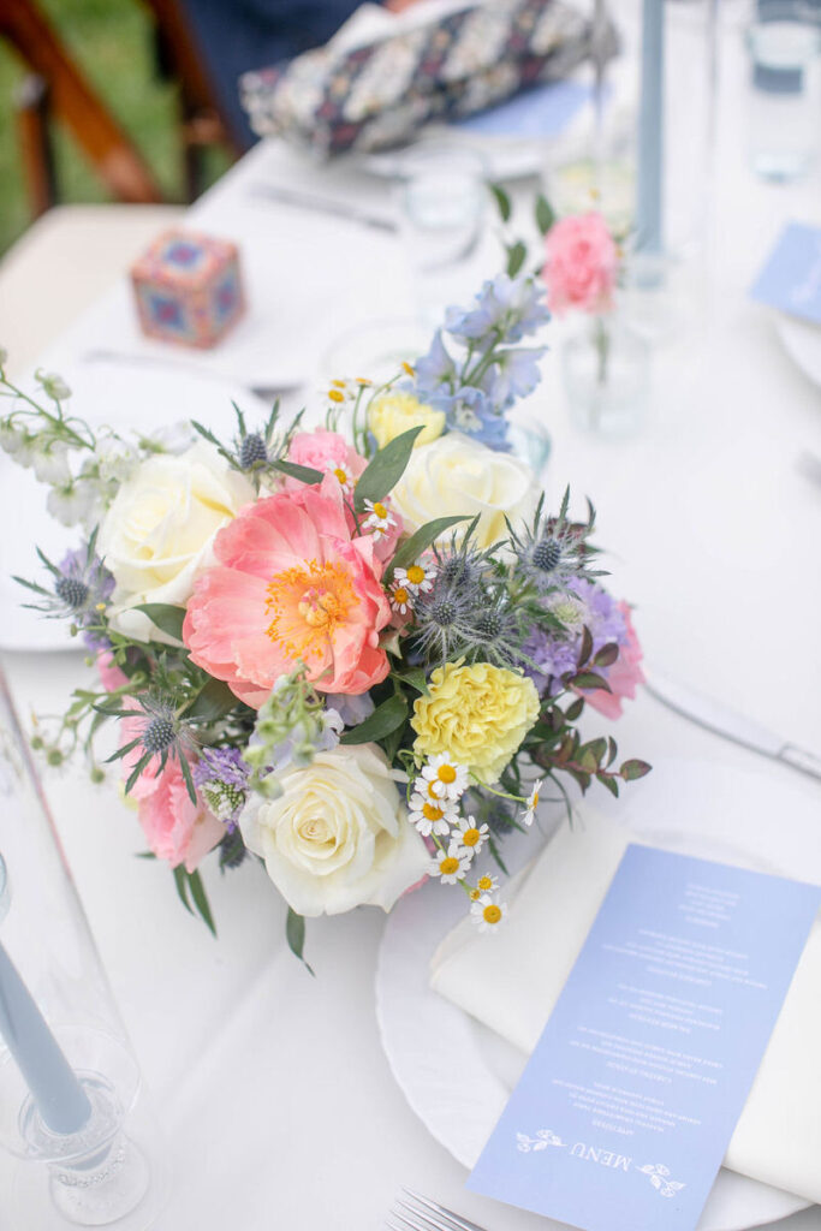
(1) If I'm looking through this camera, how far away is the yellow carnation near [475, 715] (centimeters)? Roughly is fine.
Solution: 83 centimeters
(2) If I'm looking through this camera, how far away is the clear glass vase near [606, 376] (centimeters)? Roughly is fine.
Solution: 118 centimeters
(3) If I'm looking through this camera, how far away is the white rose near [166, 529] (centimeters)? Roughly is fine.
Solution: 87 centimeters
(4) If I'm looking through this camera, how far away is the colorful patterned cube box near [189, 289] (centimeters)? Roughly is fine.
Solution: 129 centimeters
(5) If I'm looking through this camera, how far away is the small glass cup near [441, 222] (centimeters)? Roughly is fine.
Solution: 129 centimeters
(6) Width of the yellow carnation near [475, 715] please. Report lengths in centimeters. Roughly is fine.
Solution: 6 centimeters
